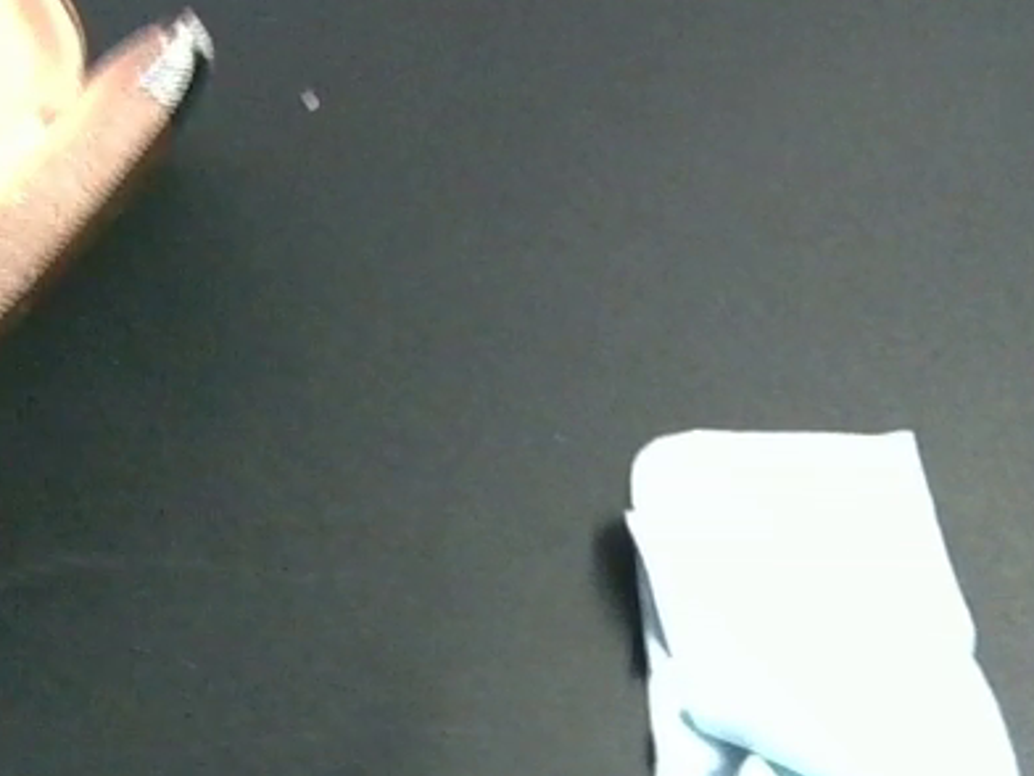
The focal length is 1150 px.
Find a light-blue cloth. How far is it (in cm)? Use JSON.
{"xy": [834, 761], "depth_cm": 20.6}
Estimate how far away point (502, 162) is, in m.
0.283
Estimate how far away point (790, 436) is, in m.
0.253
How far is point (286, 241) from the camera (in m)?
0.267
